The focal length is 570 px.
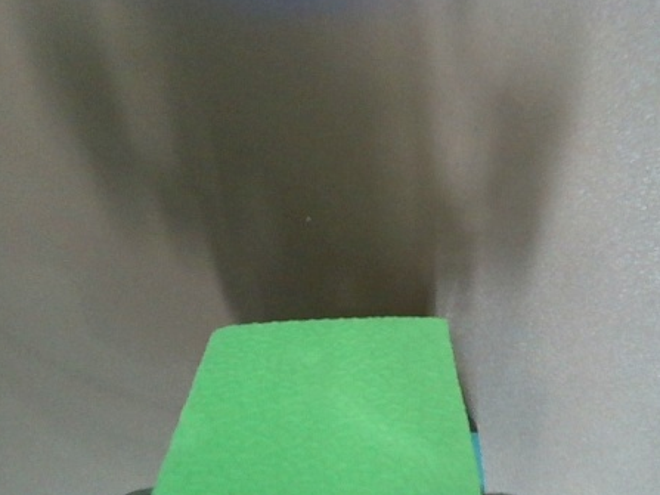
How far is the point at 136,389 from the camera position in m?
0.23

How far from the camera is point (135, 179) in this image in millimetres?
183

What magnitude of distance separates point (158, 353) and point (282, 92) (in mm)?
116

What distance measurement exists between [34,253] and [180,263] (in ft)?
0.19

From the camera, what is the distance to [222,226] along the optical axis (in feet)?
0.59

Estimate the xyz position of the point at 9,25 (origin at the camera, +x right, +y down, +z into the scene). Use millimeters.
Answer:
(-90, -63, 170)

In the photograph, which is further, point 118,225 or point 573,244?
point 118,225

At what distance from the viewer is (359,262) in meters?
0.17

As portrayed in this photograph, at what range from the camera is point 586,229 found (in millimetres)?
146

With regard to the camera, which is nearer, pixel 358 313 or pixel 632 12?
pixel 632 12

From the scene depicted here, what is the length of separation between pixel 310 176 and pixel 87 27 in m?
0.07

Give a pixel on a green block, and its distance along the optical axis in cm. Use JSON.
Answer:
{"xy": [310, 404], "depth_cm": 12.1}

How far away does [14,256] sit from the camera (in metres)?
0.21

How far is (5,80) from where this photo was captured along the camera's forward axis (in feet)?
0.59

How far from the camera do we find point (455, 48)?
0.14 m

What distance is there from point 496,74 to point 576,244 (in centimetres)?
5.0

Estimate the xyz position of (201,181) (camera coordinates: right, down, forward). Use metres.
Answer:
(-0.038, -0.020, 0.175)

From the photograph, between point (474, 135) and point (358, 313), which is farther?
point (358, 313)
